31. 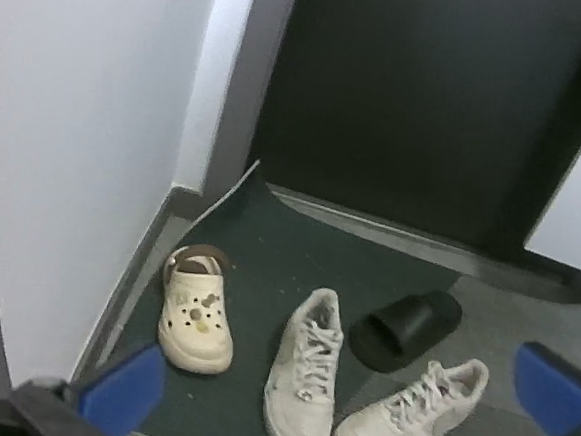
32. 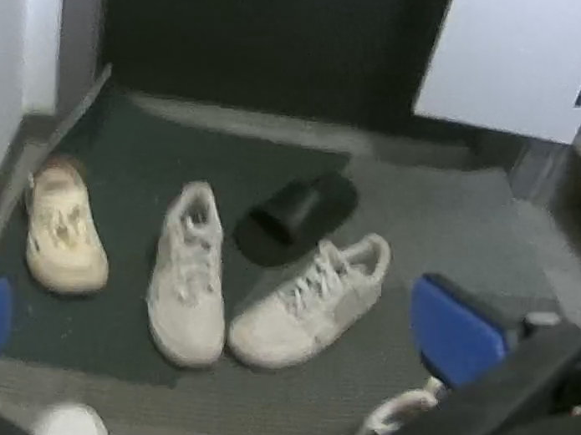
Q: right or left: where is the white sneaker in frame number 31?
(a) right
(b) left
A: a
